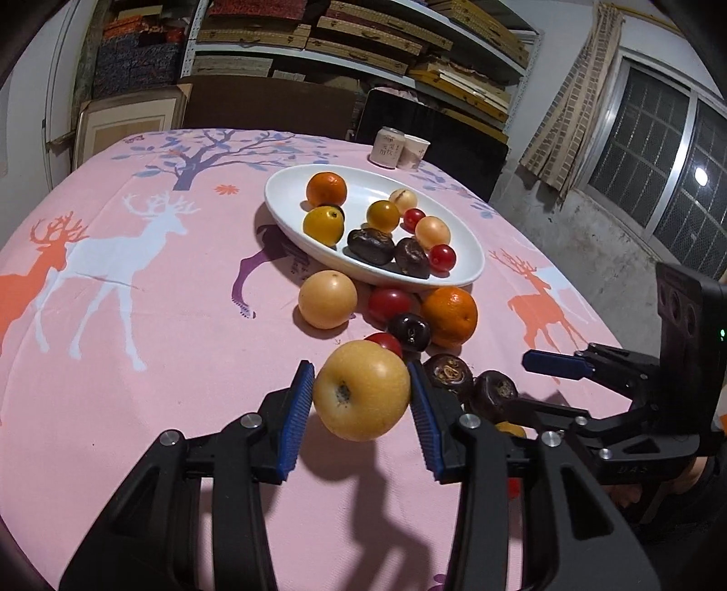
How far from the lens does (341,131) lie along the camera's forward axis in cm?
124.4

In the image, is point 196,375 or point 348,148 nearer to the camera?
point 196,375

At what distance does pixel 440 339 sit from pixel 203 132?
2.158 feet

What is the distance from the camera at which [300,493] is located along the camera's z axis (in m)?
0.111

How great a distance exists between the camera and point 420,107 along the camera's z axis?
1.173 m

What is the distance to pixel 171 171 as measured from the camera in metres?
0.308

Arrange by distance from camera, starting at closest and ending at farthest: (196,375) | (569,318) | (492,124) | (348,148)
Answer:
(196,375) → (569,318) → (348,148) → (492,124)

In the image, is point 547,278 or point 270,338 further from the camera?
point 547,278

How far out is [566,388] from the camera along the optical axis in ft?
0.720

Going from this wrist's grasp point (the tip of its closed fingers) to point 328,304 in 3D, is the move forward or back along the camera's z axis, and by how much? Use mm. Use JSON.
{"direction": "forward", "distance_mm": 49}

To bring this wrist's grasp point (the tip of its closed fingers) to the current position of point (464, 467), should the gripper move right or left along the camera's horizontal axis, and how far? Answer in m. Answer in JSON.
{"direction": "right", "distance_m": 0.029}

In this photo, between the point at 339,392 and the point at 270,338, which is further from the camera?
the point at 270,338

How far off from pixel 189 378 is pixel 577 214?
1.747m

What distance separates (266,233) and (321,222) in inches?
2.63

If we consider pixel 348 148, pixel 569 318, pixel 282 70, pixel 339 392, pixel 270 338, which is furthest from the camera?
pixel 282 70

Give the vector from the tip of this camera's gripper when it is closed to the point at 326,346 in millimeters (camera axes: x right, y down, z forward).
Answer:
(-22, -3, 56)

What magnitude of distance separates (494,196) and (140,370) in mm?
2074

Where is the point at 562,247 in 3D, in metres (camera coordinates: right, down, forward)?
(1.167, -0.299, 1.273)

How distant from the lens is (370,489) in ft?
0.398

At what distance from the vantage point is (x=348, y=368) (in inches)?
4.13

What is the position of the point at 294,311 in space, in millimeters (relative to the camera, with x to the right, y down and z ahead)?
(-47, 9, 200)

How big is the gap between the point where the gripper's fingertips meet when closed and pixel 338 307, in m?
0.062

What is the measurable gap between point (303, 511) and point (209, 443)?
7.1 cm

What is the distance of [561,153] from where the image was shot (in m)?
1.067

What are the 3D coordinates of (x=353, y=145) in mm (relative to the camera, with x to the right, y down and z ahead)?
(-14, -407, 657)

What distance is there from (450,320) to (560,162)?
155.6cm

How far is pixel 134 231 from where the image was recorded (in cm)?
19.9
